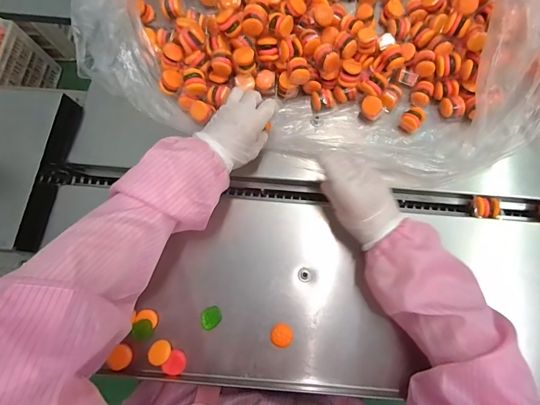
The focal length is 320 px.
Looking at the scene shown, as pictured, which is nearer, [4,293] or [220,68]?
[4,293]

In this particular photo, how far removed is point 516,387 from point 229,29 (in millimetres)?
526

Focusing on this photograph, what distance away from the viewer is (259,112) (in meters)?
0.418

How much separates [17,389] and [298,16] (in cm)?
49.6

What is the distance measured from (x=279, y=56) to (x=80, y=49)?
0.269m

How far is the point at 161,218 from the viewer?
0.366 m

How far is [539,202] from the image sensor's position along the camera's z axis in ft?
1.404

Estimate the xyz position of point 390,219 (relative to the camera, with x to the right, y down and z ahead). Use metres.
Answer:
(0.139, 0.019, 0.357)

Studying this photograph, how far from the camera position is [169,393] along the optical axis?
0.518 m

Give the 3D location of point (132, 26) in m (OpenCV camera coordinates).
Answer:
(-0.198, -0.258, 0.489)

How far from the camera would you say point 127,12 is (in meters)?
0.470

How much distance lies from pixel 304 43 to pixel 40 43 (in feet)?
4.680

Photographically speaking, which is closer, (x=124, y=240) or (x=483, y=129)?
(x=124, y=240)

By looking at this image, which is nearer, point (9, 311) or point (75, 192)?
point (9, 311)

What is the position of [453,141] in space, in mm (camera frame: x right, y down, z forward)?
(281, -94, 461)

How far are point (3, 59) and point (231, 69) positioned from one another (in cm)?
123.3

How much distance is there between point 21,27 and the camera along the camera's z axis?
1339 millimetres

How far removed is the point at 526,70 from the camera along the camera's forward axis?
40.4cm

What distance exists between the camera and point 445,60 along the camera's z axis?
1.450 ft

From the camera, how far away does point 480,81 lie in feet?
1.377

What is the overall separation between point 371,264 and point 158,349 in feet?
0.925

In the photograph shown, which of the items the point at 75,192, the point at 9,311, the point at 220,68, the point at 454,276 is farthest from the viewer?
the point at 75,192

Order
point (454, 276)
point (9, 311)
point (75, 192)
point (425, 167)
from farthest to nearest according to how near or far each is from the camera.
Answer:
point (75, 192) → point (425, 167) → point (454, 276) → point (9, 311)
